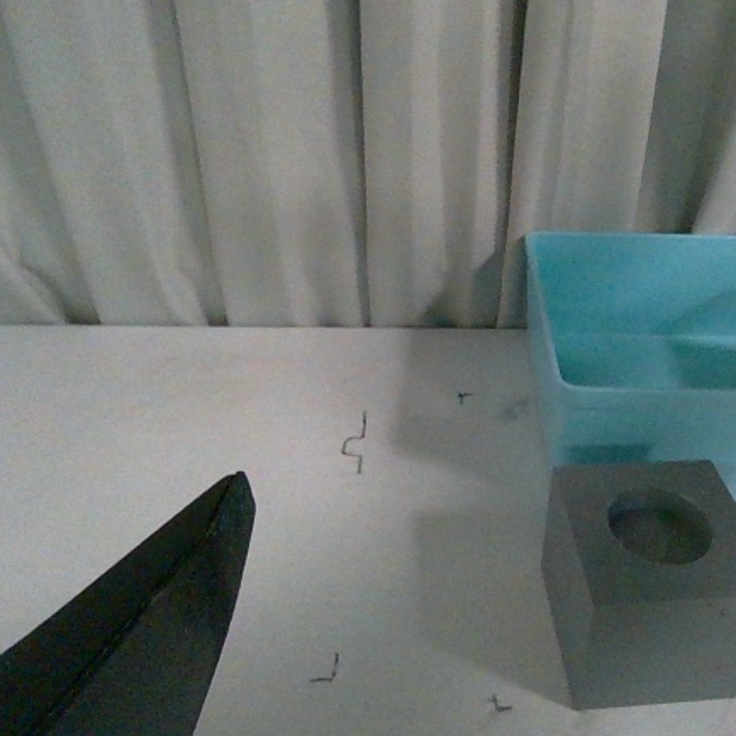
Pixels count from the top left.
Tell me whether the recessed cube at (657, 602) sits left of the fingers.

no

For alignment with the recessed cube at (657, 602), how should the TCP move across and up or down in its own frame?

right: 3.1 inches, then down: 6.8 inches

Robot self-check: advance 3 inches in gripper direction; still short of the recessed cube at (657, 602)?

yes

